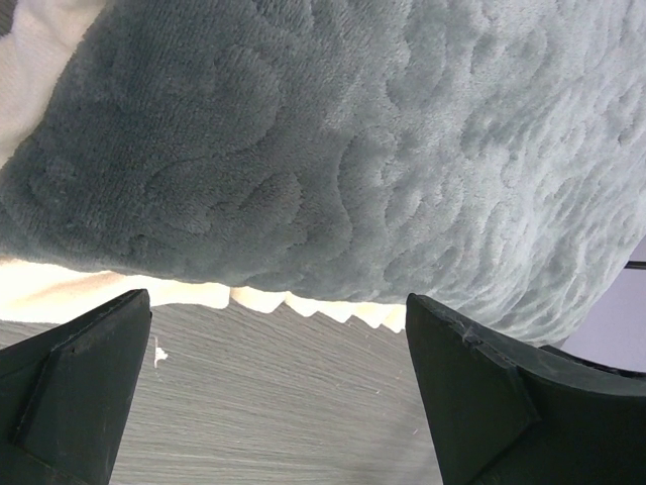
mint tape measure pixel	Not visible.
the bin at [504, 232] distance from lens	Not in this picture.
can see the grey fabric	1.
nearer item, the spot at [82, 245] vs the spot at [47, 286]	The spot at [82, 245].
